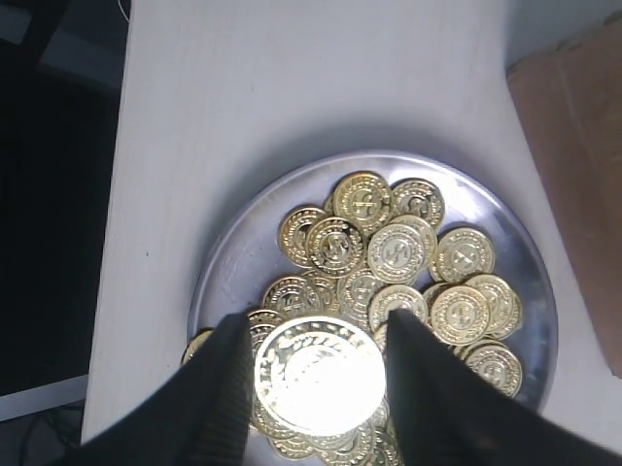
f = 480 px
Q1. How far does the silver plate at 234,256 lie from the point of view of this shot? [millimeters] A rough figure will do.
A1. 258

Q2. For this photo, is the box at 578,175 or the spot at pixel 72,112 closer to the camera?
A2. box at 578,175

Q3. Tell me how far into the scene the spot at pixel 297,372 sits, measured from the camera. [millimeters] A rough figure will do.
A3. 126

Q4. What's the distance to the spot at pixel 524,167 from the camera position? [millimeters] A rough figure will do.
A4. 285

Q5. nearer the camera? the spot at pixel 236,343 or the spot at pixel 59,367
A5. spot at pixel 236,343

Q6. Please estimate how far the spot at pixel 297,372 lies from the box at 578,175. [millimeters] A rough figure will do.
A6. 198

